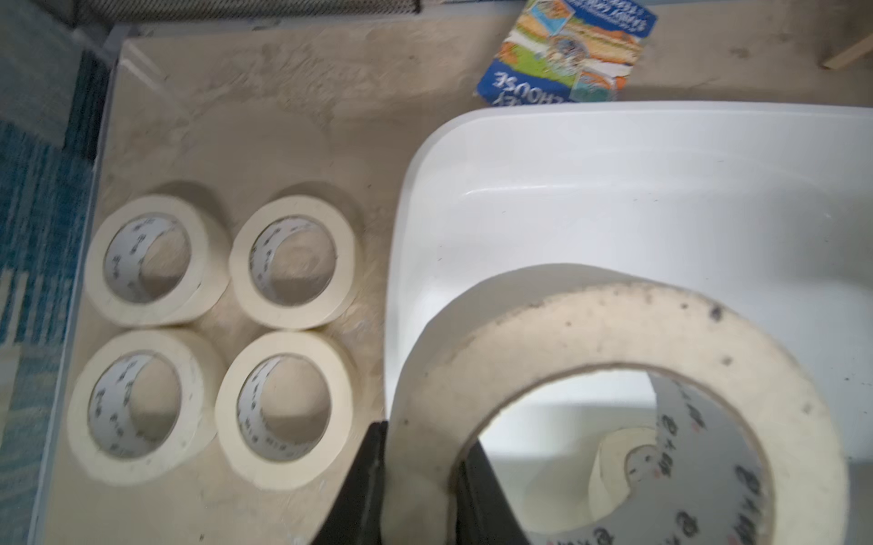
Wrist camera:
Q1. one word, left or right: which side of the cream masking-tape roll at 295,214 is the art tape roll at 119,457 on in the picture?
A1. Left.

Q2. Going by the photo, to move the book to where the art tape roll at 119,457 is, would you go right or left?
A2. Left.

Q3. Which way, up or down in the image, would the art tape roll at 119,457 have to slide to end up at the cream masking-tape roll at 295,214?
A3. Up.

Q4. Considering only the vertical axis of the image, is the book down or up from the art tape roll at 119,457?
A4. Up.

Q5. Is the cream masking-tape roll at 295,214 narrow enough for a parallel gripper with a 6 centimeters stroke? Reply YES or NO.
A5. NO.

